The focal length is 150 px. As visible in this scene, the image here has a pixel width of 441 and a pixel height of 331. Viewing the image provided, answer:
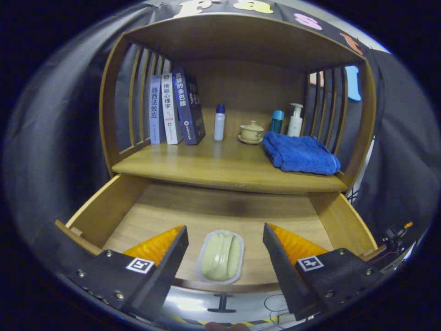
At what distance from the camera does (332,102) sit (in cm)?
30.1

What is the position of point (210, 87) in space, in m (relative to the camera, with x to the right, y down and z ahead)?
(-0.040, -0.333, 0.490)

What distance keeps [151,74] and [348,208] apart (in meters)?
0.629

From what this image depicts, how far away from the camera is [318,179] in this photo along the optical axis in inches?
10.90

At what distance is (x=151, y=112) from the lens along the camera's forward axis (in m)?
0.387

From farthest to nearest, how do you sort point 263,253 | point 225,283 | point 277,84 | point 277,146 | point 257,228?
point 277,84 > point 277,146 > point 257,228 > point 263,253 > point 225,283

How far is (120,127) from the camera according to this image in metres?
0.601

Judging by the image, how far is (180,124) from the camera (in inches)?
17.41

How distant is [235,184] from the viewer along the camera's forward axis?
0.836 ft

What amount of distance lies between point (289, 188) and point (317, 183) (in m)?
0.075

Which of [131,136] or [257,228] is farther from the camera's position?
[131,136]

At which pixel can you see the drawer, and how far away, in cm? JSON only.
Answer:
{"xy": [113, 209], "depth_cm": 25.1}

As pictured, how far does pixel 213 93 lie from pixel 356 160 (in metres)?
0.510

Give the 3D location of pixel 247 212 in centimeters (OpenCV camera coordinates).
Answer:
(6.3, 12.6, 34.0)

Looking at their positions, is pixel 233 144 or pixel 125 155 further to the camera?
pixel 233 144

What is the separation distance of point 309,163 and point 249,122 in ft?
1.063

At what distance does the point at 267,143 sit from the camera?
387 millimetres

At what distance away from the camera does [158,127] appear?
1.343ft
